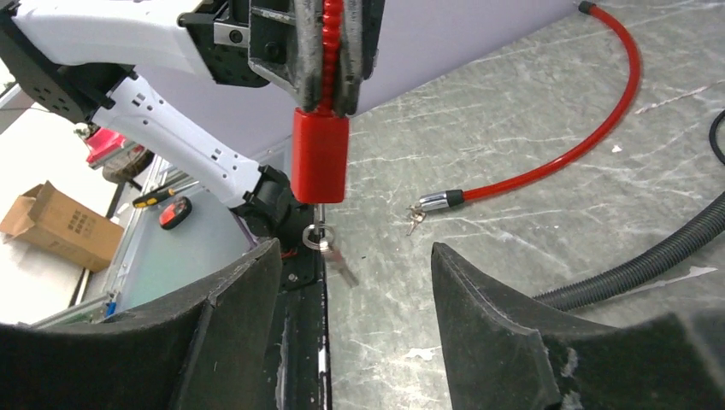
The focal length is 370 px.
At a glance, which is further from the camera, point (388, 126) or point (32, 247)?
point (32, 247)

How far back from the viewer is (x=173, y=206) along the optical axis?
2.807ft

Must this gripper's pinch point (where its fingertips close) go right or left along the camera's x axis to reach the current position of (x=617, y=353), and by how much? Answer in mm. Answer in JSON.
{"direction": "right", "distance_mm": 34}

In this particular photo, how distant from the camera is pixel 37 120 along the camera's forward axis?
8.925 feet

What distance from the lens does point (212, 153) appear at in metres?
0.480

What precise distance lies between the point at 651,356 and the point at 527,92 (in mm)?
641

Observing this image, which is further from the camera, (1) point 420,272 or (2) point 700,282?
(1) point 420,272

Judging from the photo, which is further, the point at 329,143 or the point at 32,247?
the point at 32,247

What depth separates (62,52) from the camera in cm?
34.4

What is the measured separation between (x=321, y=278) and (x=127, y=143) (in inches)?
43.00

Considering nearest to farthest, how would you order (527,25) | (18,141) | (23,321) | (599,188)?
(599,188) < (527,25) < (23,321) < (18,141)

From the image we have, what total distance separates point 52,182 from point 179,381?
133.86 inches

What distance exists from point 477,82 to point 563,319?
665 mm

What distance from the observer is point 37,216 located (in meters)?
2.219

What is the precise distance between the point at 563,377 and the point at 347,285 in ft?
1.647

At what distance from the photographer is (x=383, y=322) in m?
0.481

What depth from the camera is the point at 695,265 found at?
0.366 metres

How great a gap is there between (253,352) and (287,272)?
49.7 centimetres

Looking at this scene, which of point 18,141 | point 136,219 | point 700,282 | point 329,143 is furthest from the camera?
point 18,141

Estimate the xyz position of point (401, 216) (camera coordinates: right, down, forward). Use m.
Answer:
(0.049, 0.020, 0.570)

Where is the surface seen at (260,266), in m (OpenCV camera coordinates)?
(-0.035, 0.020, 0.120)

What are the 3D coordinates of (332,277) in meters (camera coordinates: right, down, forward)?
(-0.056, 0.112, 0.562)

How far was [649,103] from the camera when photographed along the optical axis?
1.615 feet

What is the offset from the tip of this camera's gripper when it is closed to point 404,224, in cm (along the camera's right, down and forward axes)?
(5.9, 1.3, 41.0)

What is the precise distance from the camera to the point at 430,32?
2.260ft

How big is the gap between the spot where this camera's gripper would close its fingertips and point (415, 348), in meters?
0.337

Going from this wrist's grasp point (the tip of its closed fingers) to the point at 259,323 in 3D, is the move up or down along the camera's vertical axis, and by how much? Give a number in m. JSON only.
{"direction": "down", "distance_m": 0.020}
